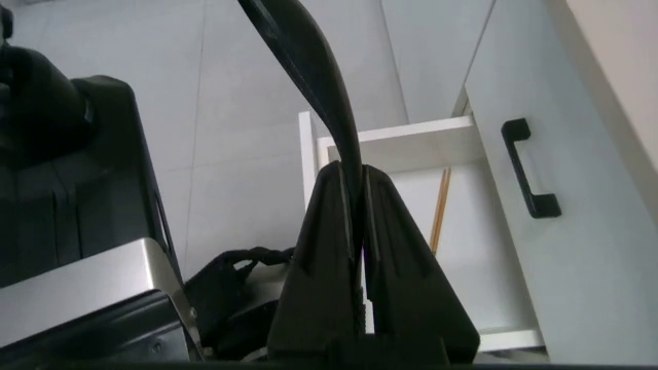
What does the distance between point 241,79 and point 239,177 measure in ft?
1.365

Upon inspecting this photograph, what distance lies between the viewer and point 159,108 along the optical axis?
1351 mm

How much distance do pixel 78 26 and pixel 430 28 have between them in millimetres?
1859

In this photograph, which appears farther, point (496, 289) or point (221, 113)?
point (221, 113)

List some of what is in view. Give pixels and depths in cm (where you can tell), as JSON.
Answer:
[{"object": "white drawer", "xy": [412, 195], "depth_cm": 62.2}, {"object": "wooden chopstick", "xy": [442, 210], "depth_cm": 60.3}, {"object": "black spoon", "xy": [307, 71]}]

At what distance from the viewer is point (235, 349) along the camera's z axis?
2.465 ft

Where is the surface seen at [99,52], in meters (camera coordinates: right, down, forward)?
(-1.061, -0.598, 1.559)

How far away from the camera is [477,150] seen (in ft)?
1.878

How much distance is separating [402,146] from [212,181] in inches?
32.04

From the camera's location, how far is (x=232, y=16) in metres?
1.459

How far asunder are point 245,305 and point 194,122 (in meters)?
0.793

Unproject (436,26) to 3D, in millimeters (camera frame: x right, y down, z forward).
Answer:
(173, -249, 538)

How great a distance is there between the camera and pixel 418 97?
2.473 ft

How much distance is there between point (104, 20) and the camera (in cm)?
164.8

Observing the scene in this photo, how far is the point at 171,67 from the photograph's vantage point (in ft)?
4.673

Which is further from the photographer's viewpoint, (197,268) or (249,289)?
(197,268)

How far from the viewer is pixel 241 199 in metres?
1.118

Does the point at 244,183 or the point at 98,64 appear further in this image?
the point at 98,64
